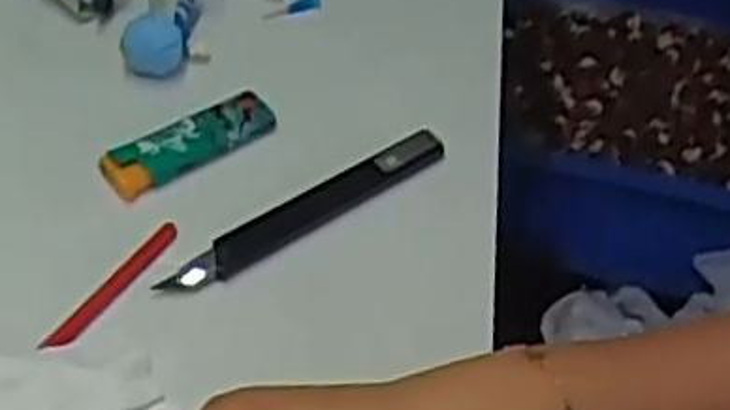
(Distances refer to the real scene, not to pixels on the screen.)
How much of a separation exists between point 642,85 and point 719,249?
0.291m

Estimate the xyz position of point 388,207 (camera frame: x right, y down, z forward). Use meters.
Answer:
(0.010, 0.001, 0.503)

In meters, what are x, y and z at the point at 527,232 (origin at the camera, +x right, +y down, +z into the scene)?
(0.123, 0.021, 0.899)

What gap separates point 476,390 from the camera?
393mm

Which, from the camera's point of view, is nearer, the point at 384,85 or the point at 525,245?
the point at 384,85

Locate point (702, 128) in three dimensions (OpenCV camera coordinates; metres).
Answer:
(0.319, -0.072, 1.130)

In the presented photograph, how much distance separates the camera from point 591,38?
1.205 meters

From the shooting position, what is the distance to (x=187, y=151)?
0.500 metres

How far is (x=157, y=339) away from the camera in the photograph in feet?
1.571

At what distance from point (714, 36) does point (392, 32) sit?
0.663 metres

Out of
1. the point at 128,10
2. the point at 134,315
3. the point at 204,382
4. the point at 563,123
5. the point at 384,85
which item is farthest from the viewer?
the point at 563,123

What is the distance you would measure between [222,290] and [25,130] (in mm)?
175

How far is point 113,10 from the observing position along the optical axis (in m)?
0.560

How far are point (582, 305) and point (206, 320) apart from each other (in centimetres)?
55.8

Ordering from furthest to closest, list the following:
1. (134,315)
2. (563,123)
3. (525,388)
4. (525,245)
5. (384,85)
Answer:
(563,123) > (525,245) > (384,85) > (134,315) > (525,388)

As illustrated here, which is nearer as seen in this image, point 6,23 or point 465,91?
point 6,23

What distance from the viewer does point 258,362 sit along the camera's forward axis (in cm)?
52.2

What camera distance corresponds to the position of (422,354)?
56.9cm

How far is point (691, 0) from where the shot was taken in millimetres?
1232

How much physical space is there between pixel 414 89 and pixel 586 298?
364 mm

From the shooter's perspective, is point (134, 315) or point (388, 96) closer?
point (134, 315)

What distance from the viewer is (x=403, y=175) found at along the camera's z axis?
1.664 ft

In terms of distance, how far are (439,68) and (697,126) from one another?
20.34 inches
